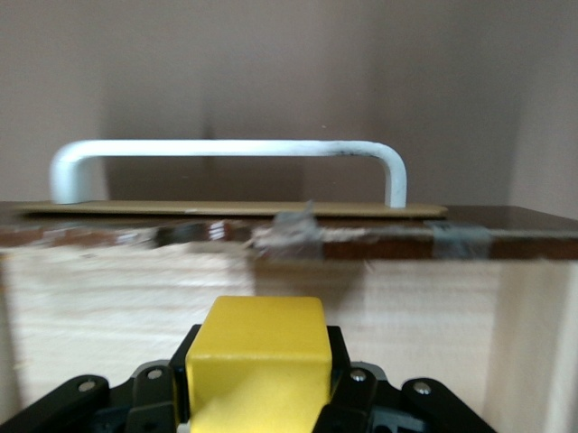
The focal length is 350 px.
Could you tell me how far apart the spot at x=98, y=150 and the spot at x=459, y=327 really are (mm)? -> Around 219 millimeters
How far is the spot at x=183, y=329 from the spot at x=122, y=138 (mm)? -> Around 185 millimeters
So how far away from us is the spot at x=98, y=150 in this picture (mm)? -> Around 164 millimeters
